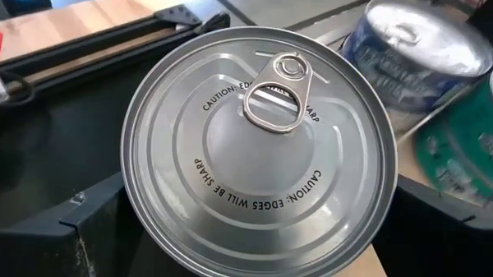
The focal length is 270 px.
(1) fingers -> the pull-tab tin @ (286, 74): lateral, vertical, depth?
Solution: Right by 0.9 centimeters / up by 4.0 centimeters / back by 0.0 centimeters.
(2) how far the can @ (259, 152) from gripper fingers
Solution: Around 2.8 centimeters.
